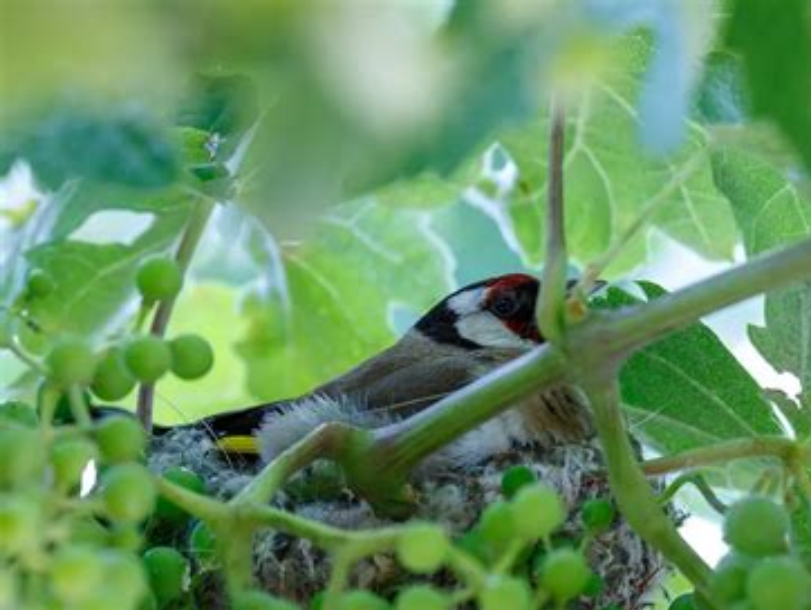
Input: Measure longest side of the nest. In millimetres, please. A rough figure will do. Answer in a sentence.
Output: My estimate is 90 mm.
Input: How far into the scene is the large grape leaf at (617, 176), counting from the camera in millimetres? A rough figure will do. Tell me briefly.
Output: 476 mm from the camera.
